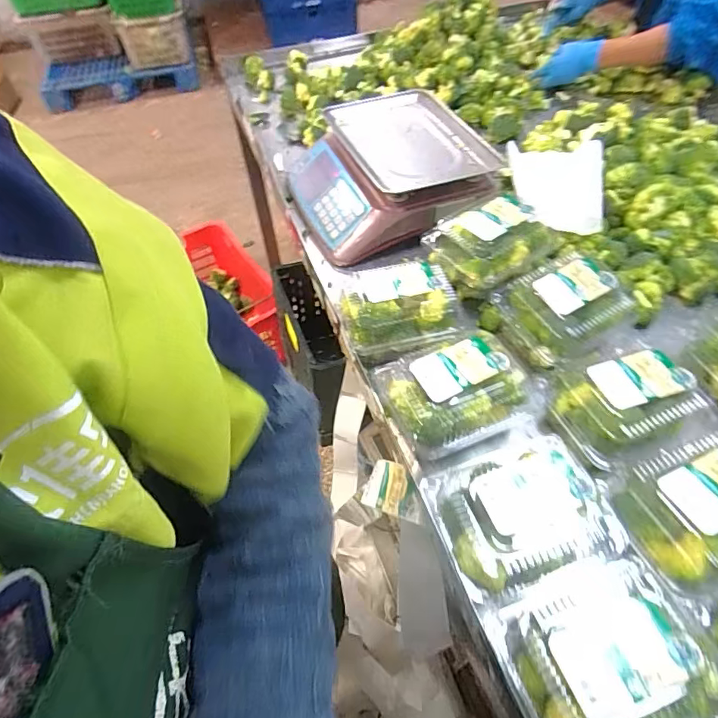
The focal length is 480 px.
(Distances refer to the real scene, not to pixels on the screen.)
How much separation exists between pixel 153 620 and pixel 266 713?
0.275ft

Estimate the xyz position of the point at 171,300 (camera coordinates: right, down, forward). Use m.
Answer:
(-0.079, -0.025, 0.201)

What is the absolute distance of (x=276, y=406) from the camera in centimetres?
32.8

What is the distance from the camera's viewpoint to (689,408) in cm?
55.1

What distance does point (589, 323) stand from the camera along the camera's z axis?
0.634 m

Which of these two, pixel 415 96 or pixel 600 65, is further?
pixel 600 65

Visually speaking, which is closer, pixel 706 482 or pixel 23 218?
pixel 23 218

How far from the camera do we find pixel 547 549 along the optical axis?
17.94 inches

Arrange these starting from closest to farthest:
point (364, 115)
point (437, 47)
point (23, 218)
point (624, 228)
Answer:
1. point (23, 218)
2. point (624, 228)
3. point (364, 115)
4. point (437, 47)

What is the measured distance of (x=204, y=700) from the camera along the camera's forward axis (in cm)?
25.3

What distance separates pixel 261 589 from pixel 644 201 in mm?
865

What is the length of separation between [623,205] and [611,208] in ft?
0.069

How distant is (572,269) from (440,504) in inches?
15.60

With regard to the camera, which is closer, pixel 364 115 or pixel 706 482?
pixel 706 482

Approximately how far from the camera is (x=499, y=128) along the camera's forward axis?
1.146 meters

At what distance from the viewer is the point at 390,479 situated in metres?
0.616

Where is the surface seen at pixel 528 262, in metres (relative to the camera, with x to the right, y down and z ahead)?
(0.261, -0.149, 0.735)

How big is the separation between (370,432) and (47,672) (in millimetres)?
952

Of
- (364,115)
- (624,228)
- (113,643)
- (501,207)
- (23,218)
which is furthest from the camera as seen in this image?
(364,115)

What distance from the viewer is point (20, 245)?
5.93 inches

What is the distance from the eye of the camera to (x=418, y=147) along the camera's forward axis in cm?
94.4

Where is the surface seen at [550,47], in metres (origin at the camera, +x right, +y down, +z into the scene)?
(0.561, -0.915, 1.399)

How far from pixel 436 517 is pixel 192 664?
303 mm
